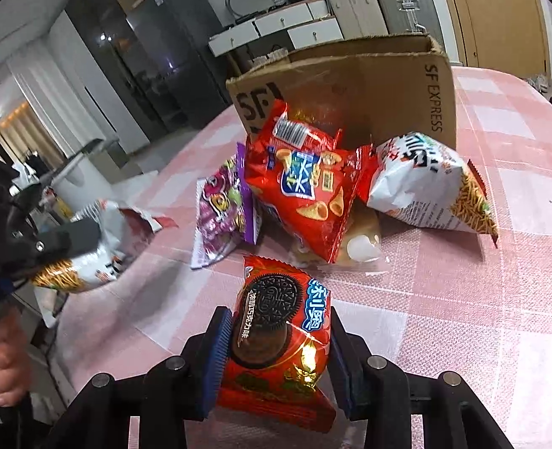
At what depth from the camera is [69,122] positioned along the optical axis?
2434 mm

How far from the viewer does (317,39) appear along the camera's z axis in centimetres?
154.7

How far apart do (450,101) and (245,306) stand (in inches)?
7.17

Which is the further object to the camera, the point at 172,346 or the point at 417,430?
the point at 172,346

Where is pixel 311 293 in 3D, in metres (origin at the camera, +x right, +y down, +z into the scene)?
(0.015, 0.029, 0.105)

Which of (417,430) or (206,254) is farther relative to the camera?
(206,254)

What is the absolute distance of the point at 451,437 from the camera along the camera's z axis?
37 mm

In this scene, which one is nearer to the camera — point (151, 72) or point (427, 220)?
point (427, 220)

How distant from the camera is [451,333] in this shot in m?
0.109

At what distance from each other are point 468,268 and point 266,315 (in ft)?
0.417

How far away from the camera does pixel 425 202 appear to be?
135mm

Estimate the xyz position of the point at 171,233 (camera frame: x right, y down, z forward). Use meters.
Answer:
(-0.127, 0.009, 0.298)

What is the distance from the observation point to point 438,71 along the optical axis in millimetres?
123

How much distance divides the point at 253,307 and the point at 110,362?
0.204 m

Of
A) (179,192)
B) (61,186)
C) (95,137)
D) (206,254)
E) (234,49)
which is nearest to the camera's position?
(206,254)

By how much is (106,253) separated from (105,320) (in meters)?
0.163

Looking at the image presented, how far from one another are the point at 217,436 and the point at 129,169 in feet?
6.713

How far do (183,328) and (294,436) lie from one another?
4.99 inches

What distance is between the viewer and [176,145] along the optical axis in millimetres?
2470

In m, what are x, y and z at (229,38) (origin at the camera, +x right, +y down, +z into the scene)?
(-0.369, -1.529, 1.697)

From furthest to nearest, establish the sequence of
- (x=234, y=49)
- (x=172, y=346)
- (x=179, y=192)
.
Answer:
(x=234, y=49) > (x=179, y=192) > (x=172, y=346)

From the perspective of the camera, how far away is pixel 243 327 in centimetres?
9.9

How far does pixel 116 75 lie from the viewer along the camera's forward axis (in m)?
2.304
